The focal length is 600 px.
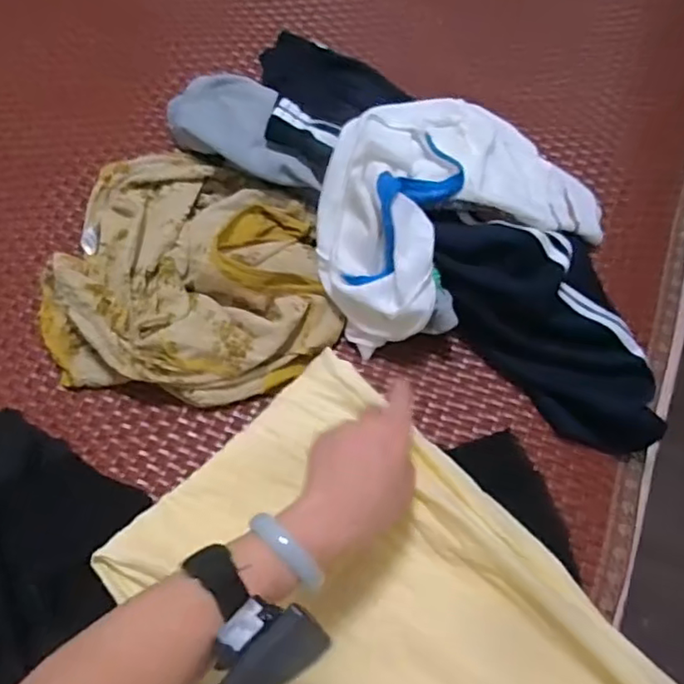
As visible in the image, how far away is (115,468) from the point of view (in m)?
0.544

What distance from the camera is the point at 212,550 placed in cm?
36.2

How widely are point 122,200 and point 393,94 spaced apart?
1.125ft

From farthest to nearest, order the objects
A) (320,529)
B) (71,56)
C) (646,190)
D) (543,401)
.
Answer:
(71,56)
(646,190)
(543,401)
(320,529)

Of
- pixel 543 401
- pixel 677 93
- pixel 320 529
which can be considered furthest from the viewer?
pixel 677 93

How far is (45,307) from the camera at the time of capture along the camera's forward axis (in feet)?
1.992

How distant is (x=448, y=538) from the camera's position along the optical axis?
1.632 ft

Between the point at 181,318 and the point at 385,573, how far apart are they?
0.950 feet

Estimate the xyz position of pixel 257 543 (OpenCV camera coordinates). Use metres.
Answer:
(-0.054, 0.127, 0.374)

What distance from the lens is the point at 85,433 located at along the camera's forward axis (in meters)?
0.566

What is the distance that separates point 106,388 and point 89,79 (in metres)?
0.634

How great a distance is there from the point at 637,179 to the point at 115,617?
2.367ft

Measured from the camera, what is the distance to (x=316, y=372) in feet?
1.809

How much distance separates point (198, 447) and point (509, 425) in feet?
0.980

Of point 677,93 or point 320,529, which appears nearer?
point 320,529

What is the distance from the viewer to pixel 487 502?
518mm

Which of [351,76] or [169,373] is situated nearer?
[169,373]

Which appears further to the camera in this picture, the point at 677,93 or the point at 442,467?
the point at 677,93

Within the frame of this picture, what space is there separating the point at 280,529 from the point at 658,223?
56.8 cm

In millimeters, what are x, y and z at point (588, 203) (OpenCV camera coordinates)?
(277, -155, 672)

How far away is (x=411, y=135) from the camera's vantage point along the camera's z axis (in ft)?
1.933

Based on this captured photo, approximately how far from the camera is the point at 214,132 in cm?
62.9

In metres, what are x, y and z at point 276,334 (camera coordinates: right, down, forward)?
(-0.062, -0.007, 0.562)
